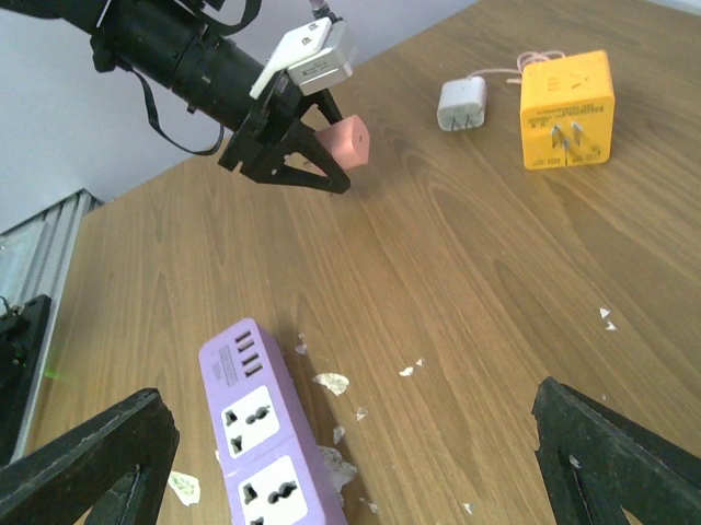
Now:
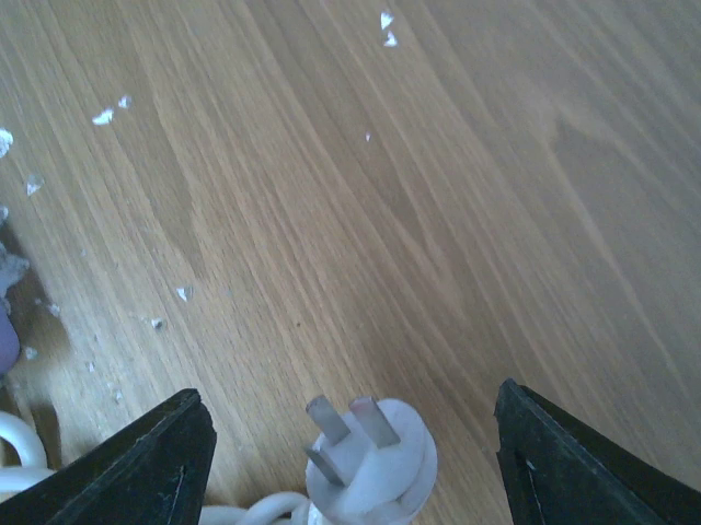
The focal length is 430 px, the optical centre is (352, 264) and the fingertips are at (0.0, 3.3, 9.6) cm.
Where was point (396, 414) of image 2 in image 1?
out of view
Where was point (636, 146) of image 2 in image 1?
out of view
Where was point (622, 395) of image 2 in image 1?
out of view
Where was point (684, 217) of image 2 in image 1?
out of view
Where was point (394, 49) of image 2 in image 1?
[615, 333]
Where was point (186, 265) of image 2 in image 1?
[470, 485]
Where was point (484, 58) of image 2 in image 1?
[693, 341]
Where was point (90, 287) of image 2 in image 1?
[398, 492]
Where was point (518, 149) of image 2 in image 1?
out of view
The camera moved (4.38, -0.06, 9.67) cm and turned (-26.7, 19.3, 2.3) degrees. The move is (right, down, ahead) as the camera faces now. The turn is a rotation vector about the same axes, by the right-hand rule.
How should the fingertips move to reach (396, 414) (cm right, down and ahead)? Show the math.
Same point in image 1: out of view, so can't triangulate
Estimated depth ≈ 10.7 cm
Right of the camera = (x − centre x) × depth ÷ focal length = (396 − 352) × 10.7 ÷ 430 = 1.1 cm
Down from the camera = (y − centre y) × depth ÷ focal length = (414 − 264) × 10.7 ÷ 430 = 3.7 cm
From the fingertips = (right, down, depth) − fingertips = (1.1, 3.7, 10.7) − (0.0, 3.3, 9.6) = (1.1, 0.4, 1.1) cm
Between the fingers? maybe
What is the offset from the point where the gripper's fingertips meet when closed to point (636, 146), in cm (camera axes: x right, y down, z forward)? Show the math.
Same point in image 1: out of view, so can't triangulate
Estimated depth ≈ 16.0 cm
Right of the camera ≈ 10.7 cm
Down from the camera ≈ -4.5 cm
From the fingertips = (right, down, depth) − fingertips = (10.7, -4.5, 16.0) − (0.0, 3.3, 9.6) = (10.7, -7.8, 6.4) cm
Between the fingers? no
